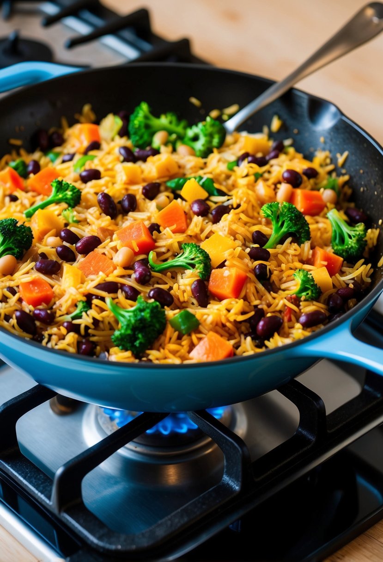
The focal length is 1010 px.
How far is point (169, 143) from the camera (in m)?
0.874
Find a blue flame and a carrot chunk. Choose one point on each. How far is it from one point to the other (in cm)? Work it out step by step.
Blue flame: pixel (163, 425), depth ~ 71.3 cm
Carrot chunk: pixel (212, 348), depth ~ 67.4 cm
Gap across the image ~ 6.6 cm
Depth gap = 71.3 - 67.4 = 3.9 cm
Total distance = sqrt(gap across the image**2 + depth gap**2) = sqrt(6.6**2 + 3.9**2) = 7.7 cm
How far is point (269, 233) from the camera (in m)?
0.768
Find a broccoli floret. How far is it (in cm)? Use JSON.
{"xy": [187, 260], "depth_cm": 72.1}
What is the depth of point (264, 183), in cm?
81.0
